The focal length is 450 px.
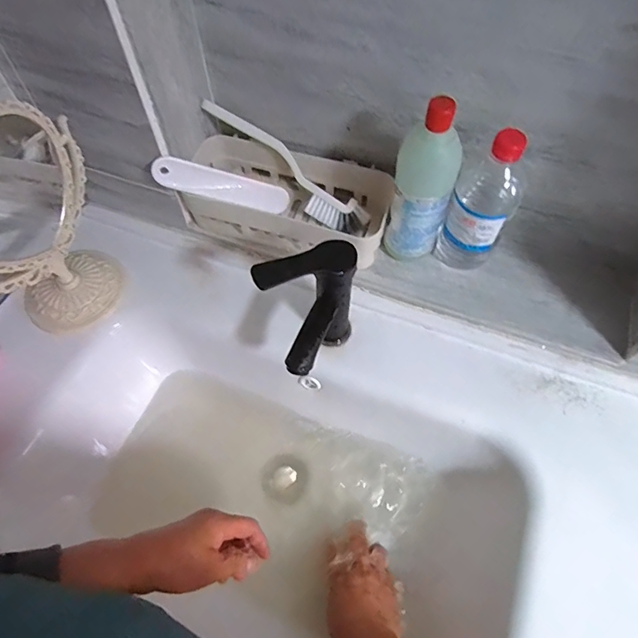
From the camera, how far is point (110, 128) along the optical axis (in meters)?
0.532

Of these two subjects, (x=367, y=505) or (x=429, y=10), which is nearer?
(x=429, y=10)

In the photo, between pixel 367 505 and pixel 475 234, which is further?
pixel 367 505

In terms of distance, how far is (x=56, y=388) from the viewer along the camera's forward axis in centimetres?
54.9

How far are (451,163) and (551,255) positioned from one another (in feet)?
0.682

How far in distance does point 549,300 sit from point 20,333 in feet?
2.354

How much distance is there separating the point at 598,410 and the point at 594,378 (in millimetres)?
36

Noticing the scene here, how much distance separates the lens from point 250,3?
18.12 inches

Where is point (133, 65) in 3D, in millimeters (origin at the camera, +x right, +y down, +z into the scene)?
(-183, -251, 440)

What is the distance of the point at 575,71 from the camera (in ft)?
1.284

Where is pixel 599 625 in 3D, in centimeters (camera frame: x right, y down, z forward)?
(28.1, 30.6, 44.6)

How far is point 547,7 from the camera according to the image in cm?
36.3

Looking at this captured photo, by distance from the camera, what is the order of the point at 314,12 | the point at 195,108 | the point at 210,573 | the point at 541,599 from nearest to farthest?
1. the point at 210,573
2. the point at 314,12
3. the point at 541,599
4. the point at 195,108

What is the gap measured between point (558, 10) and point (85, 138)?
1.724 feet

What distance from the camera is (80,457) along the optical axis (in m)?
0.556

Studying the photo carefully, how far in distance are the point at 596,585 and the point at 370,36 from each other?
604 millimetres

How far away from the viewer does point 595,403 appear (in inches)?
19.70

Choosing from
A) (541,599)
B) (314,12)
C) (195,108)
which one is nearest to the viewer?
(314,12)

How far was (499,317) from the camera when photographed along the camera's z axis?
0.533m

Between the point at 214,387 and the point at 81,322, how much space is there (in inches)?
7.52

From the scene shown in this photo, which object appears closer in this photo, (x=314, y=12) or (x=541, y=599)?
(x=314, y=12)

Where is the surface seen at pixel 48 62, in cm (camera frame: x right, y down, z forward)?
(-30.3, -28.8, 50.0)

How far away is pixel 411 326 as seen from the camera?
0.550 m
